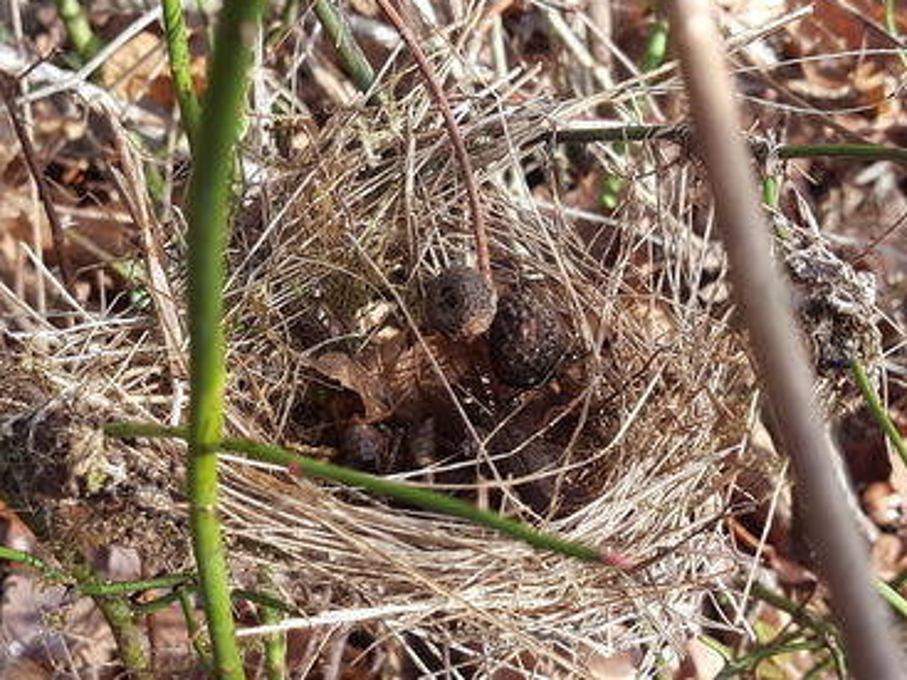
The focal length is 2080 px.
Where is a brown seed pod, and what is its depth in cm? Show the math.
Position in the image: (525, 340)
Endpoints: (525, 386), (527, 293)
Size in pixels = sqrt((527 - 525)^2 + (386 - 293)^2) = 93 px
Actual size: about 1.5 cm
Distance = focal length * actual size / size in pixels = 2080 * 1.5 / 93 = 33.5 cm
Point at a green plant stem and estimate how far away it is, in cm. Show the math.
Position in the image: (376, 488)
Endpoints: (109, 424), (624, 562)
Size in pixels = sqrt((624 - 109)^2 + (562 - 424)^2) = 533 px
Actual size: about 6.3 cm
Distance = focal length * actual size / size in pixels = 2080 * 6.3 / 533 = 24.6 cm
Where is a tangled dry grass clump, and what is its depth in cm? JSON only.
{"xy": [416, 404], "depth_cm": 34.1}
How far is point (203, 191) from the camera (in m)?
0.223
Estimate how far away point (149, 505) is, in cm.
28.3
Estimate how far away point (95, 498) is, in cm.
28.1
